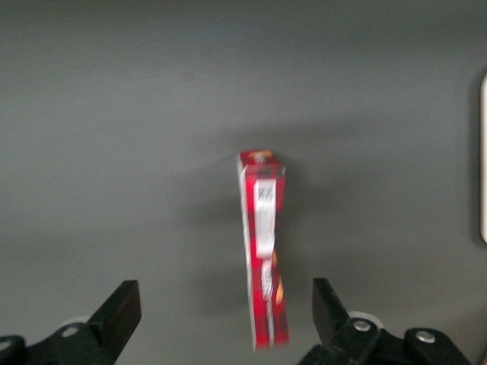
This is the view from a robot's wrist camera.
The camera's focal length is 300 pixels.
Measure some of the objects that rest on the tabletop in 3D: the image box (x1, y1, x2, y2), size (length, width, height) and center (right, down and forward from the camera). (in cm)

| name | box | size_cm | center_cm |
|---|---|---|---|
| red cardboard box | [237, 150, 289, 350] | [21.4, 4.6, 10.5] | [2.3, 7.4, 34.9] |

